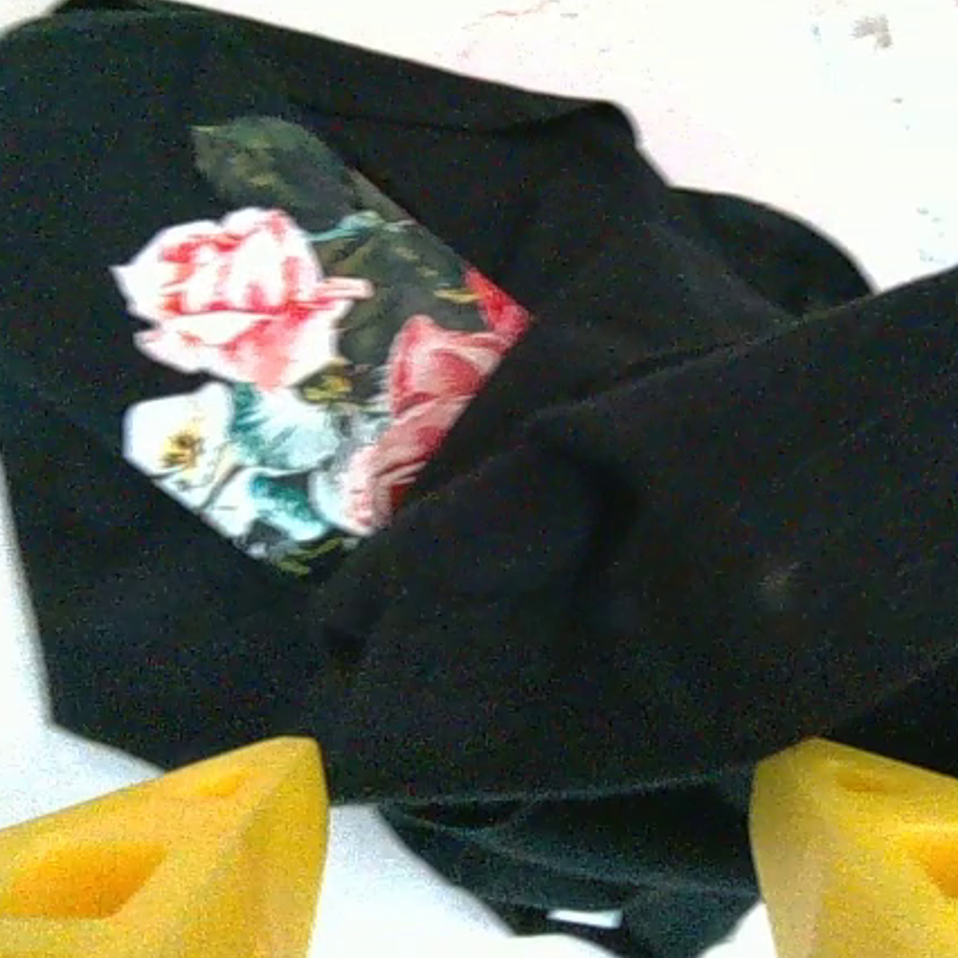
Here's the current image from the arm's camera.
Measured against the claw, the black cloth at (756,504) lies right.
